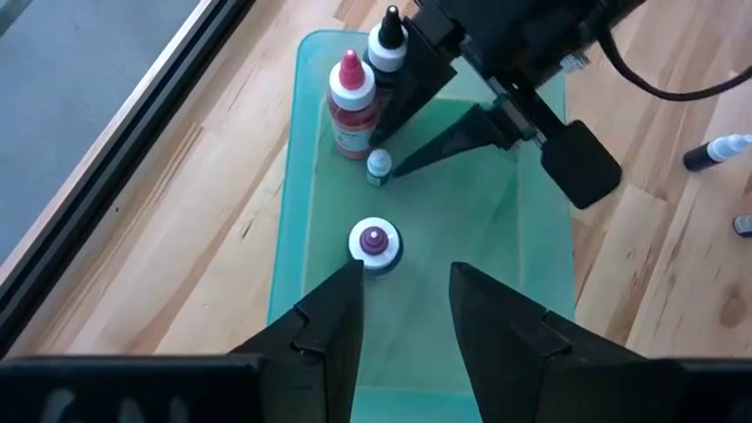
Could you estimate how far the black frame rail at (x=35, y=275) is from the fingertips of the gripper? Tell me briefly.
Estimated at 30.8 cm.
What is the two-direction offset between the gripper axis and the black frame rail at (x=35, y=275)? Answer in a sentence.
Move the gripper 26.0 cm to the left and 8.0 cm down.
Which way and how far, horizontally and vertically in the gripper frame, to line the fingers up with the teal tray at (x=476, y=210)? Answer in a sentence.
The sideways and vertical offset from the gripper's axis to the teal tray at (x=476, y=210) is 6.9 cm to the right and 4.7 cm down.
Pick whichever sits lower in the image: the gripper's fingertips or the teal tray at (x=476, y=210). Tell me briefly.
In the image, the gripper's fingertips appear lower than the teal tray at (x=476, y=210).
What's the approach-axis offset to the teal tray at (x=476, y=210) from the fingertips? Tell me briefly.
19.6 cm in the pointing direction.
